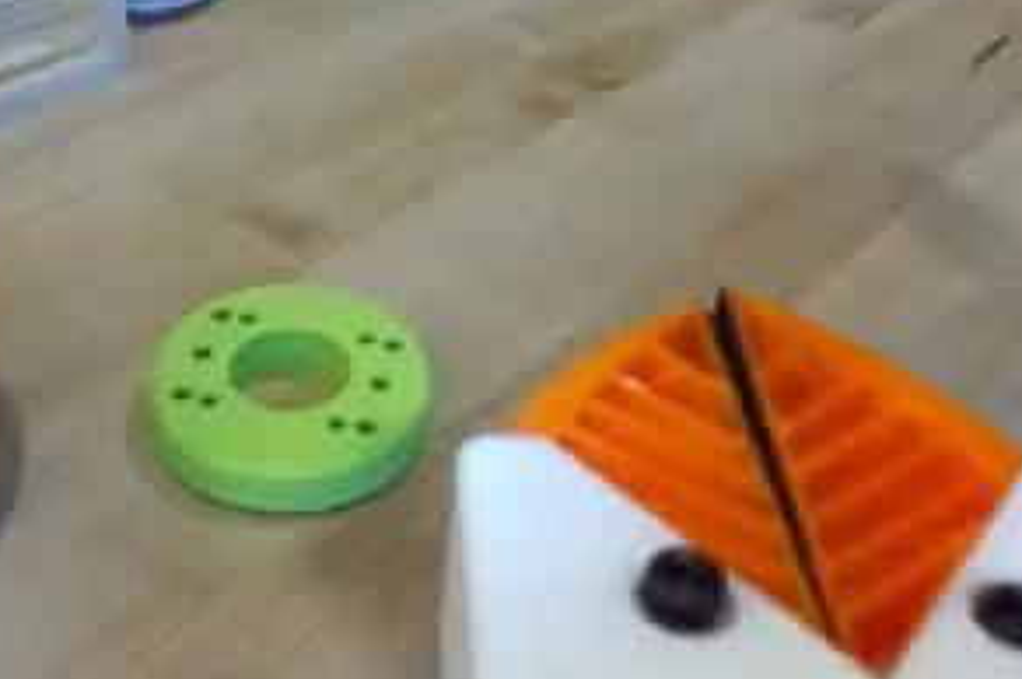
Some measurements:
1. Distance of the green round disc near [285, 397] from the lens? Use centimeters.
40.5 centimeters.
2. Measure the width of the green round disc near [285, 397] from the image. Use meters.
0.085 meters
